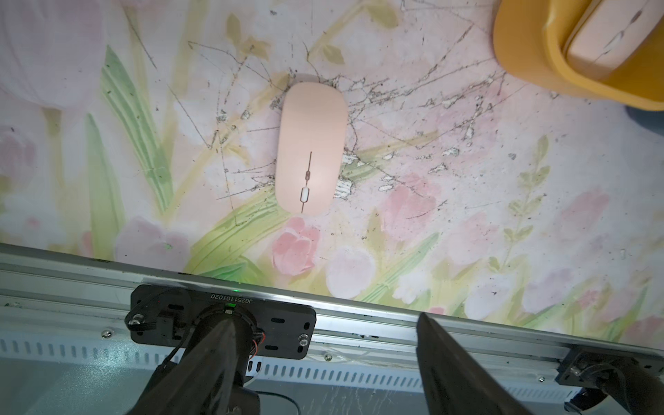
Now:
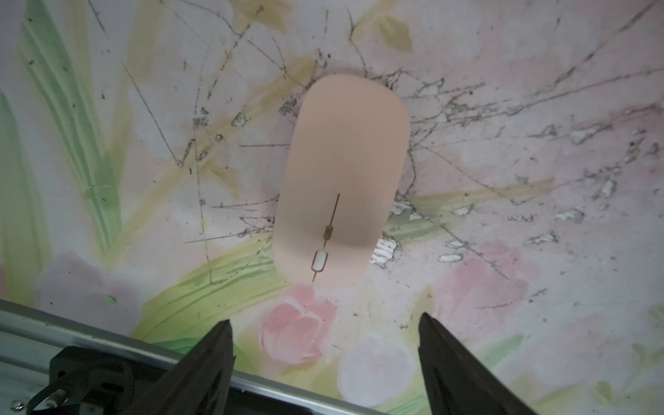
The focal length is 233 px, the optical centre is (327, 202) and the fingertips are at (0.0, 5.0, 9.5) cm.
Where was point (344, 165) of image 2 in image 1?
[312, 135]
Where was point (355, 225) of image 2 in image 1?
[323, 169]
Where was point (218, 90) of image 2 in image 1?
[231, 98]
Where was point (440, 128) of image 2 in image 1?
[367, 107]
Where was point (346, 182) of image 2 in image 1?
[314, 145]
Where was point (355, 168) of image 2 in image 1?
[318, 136]
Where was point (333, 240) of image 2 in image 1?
[311, 180]
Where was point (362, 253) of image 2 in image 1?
[330, 188]
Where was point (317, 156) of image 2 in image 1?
[296, 131]
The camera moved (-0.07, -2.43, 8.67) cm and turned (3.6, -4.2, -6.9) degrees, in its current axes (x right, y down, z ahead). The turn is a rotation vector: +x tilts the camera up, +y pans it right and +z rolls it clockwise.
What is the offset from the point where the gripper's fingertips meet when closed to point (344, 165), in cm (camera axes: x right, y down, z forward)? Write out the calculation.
In image 1: (312, 135)
Lens distortion: small, but non-square pixels can throw off triangulation
Depth by eye ≈ 10.9 cm
Right of the camera = (x − centre x) × depth ÷ focal length = (344 − 327) × 10.9 ÷ 233 = 0.8 cm
Down from the camera = (y − centre y) × depth ÷ focal length = (165 − 202) × 10.9 ÷ 233 = -1.7 cm
From the fingertips = (right, down, depth) − fingertips = (0.8, -1.7, 10.9) − (0.0, 5.0, 9.5) = (0.8, -6.7, 1.4) cm
Between the fingers? no
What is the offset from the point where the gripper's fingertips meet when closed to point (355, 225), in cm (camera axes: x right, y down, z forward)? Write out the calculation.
In image 1: (323, 169)
Lens distortion: small, but non-square pixels can throw off triangulation
Depth by eye ≈ 11.6 cm
Right of the camera = (x − centre x) × depth ÷ focal length = (355 − 327) × 11.6 ÷ 233 = 1.4 cm
Down from the camera = (y − centre y) × depth ÷ focal length = (225 − 202) × 11.6 ÷ 233 = 1.1 cm
From the fingertips = (right, down, depth) − fingertips = (1.4, 1.1, 11.6) − (0.0, 5.0, 9.5) = (1.4, -3.9, 2.1) cm
Between the fingers? no
